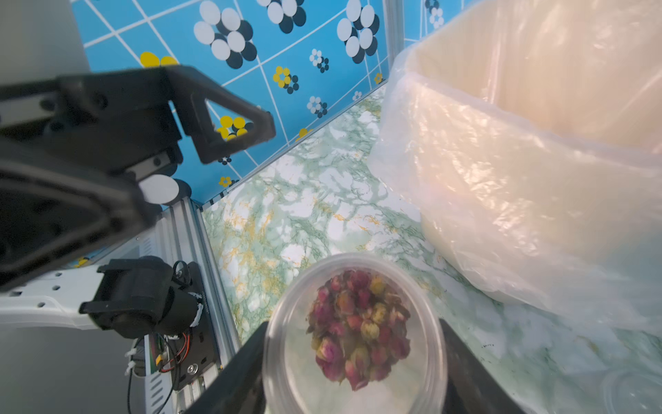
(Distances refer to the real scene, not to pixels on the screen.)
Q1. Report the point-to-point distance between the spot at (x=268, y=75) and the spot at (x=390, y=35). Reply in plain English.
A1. Somewhere around 0.388 metres.

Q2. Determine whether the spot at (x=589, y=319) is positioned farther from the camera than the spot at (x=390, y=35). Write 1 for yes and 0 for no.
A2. 0

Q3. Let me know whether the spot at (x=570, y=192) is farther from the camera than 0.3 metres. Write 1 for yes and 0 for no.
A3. 0

